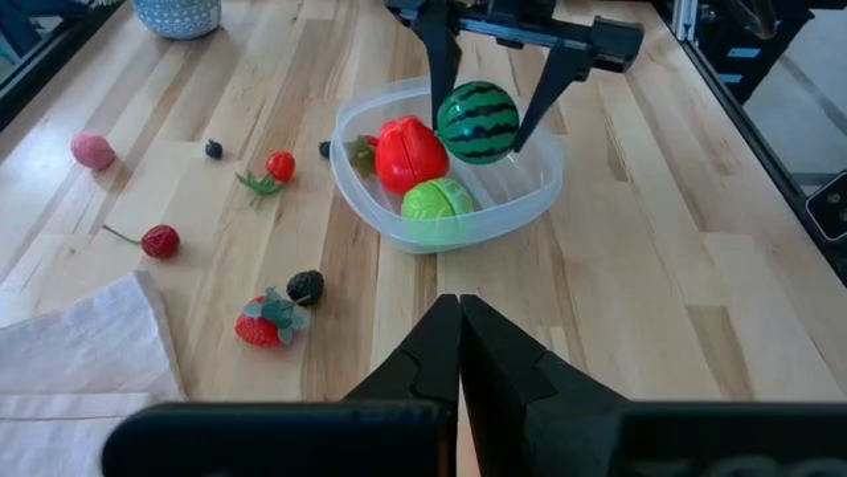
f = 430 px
Q1. Tell me how much farther the gripper must advance to line up with the tub @ [528, 198]. No need to be exact. Say it as you would aloud.
A1. Twenty-one centimetres.

Q2. Question for the scene: gripper goes 10 centimetres ahead in its facing direction — is the red apple @ [408, 153] still beyond it? (Y/N)
A2. Y.

Q3. From the jaws, how far left or right is the tub @ [528, 198]? No need to be exact. Say it as you would aloud.
A3. Right by six centimetres.

Q4. Identify whether the red apple @ [408, 153] is left or right of the gripper in the image.
A4. Left.

